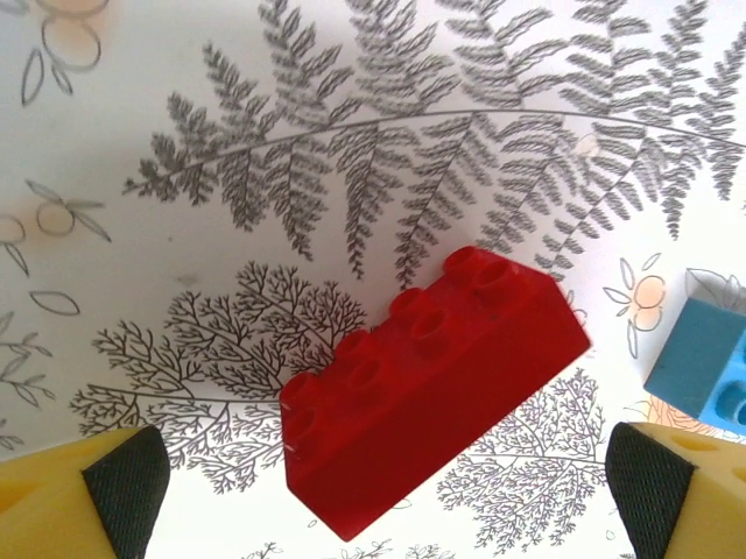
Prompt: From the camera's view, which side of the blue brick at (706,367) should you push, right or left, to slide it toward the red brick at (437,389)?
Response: right

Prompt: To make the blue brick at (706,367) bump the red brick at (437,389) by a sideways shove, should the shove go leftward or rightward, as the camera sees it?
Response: leftward

